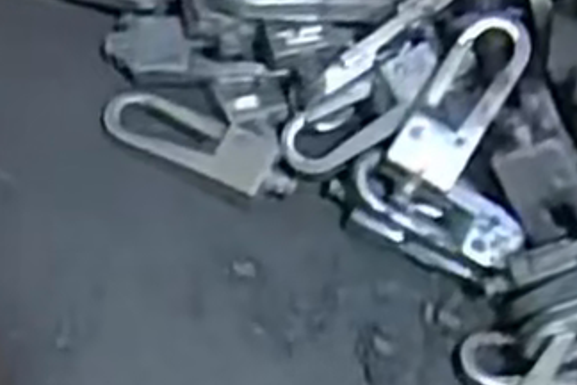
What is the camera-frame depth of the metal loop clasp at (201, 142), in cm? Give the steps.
Opposite edges: (101, 116), (278, 176)
Physical size across the view: about 4.1 cm
Size in the image = sqrt((278 - 101)^2 + (176 - 116)^2) = 187 px
Focal length: about 1220 px
Distance = focal length * physical size / size in the image = 1220 * 4.1 / 187 = 26.7 cm
